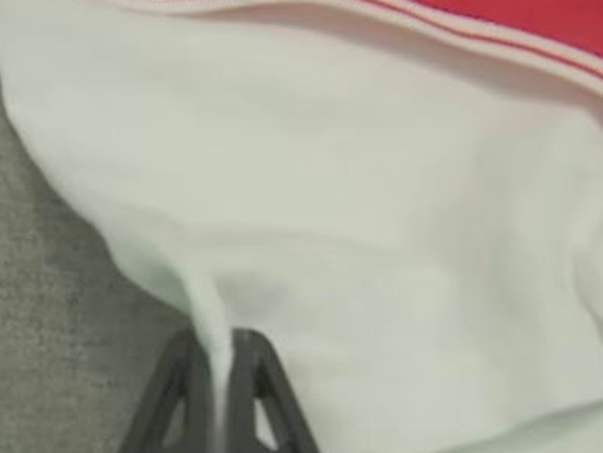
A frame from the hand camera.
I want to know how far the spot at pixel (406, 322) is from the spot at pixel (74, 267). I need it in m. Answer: Around 0.058 m.
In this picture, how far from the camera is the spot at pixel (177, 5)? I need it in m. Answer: Around 0.156 m.
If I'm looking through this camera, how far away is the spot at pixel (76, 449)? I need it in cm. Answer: Around 10.3 cm.
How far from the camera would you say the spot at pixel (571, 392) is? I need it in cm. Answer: Around 13.5 cm.
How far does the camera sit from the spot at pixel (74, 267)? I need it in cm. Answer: Around 11.9 cm.
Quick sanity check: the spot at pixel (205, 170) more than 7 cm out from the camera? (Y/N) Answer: Y.
